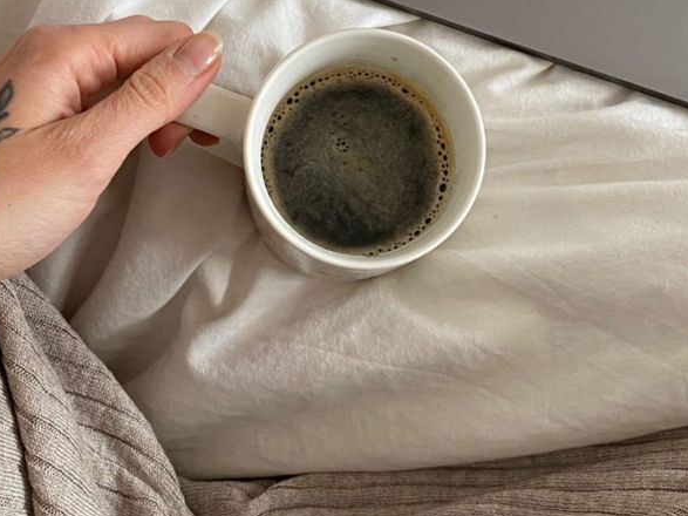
Side to side, the width of the white coffee mug located at (280, 82) is about 9.5 cm.
Seen from the camera, the white coffee mug located at (280, 82) lies at a depth of 62.2 cm.
